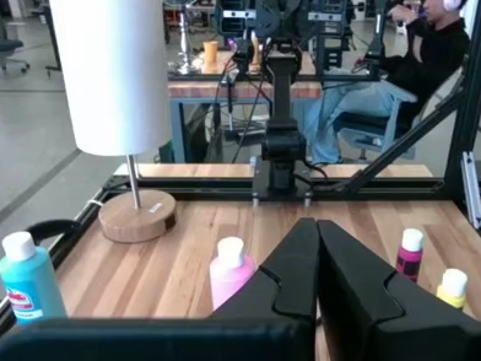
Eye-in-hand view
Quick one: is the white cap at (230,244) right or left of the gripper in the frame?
left
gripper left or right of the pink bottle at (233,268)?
right
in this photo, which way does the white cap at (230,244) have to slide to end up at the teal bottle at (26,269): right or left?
left
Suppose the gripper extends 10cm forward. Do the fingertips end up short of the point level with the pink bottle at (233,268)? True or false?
true
